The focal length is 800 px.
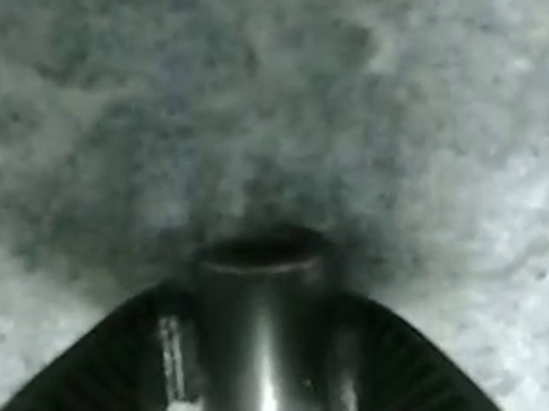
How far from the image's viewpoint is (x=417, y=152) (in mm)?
112

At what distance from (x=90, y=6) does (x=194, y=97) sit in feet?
0.058

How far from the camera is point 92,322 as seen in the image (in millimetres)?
121

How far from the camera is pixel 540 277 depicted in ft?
0.396

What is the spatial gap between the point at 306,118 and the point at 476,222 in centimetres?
3.0

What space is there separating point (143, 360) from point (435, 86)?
0.175 feet

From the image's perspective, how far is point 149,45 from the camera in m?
0.104

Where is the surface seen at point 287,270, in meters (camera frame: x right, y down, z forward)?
(0.002, 0.009, 0.111)

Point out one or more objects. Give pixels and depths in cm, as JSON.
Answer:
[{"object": "sleeve", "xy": [265, 410], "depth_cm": 11.3}]

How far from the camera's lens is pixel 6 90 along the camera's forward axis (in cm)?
10.6

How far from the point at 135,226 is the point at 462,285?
49 millimetres

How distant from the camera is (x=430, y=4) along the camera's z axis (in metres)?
0.104

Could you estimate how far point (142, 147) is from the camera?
4.33 inches

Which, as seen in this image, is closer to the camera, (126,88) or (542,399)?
(126,88)

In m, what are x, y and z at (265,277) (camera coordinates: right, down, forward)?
(-0.001, 0.010, 0.111)

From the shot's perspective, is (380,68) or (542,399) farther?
(542,399)

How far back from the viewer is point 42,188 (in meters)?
0.111
